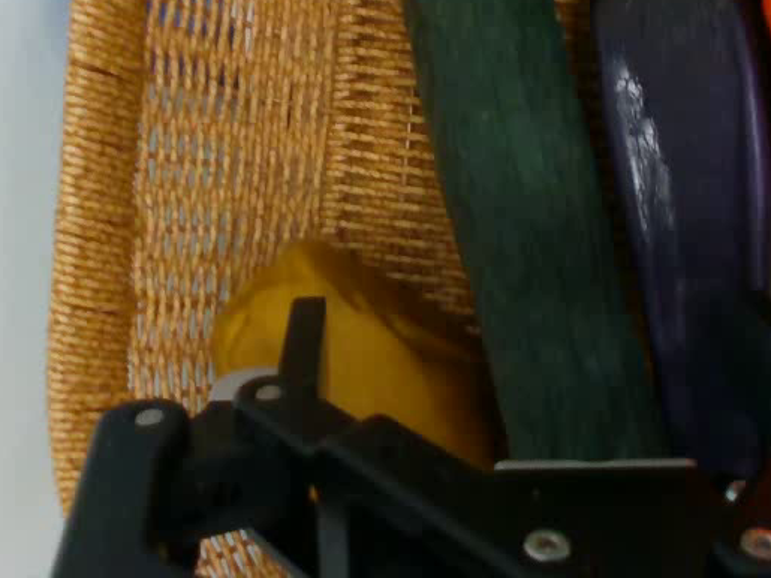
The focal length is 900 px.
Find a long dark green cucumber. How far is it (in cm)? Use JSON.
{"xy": [494, 159], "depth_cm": 21.8}
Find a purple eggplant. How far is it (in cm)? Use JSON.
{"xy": [696, 159], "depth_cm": 19.8}
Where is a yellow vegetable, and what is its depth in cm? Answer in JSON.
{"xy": [345, 339], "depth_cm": 23.4}
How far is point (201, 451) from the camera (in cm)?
13.0
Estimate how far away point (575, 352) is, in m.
0.209
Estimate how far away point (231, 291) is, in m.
0.286
